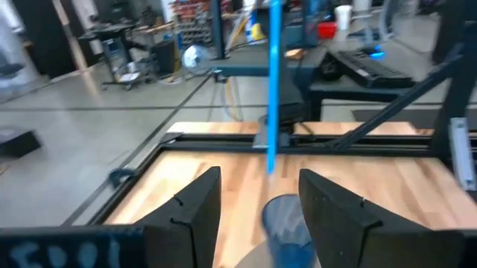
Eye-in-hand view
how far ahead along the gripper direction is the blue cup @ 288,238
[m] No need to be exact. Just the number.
0.14
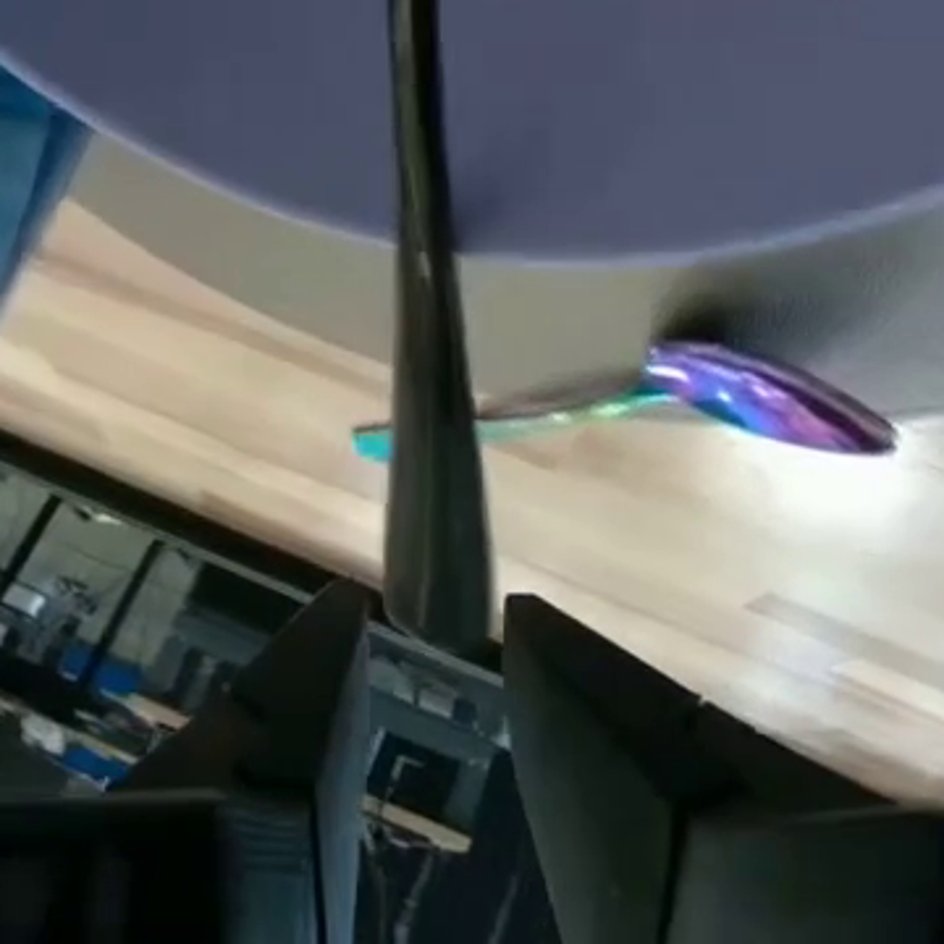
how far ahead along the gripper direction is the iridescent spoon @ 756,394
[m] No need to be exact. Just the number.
0.09
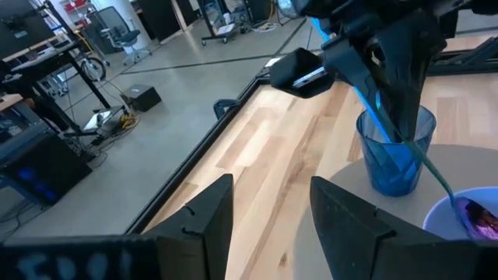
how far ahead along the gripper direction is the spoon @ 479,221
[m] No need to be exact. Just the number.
0.12
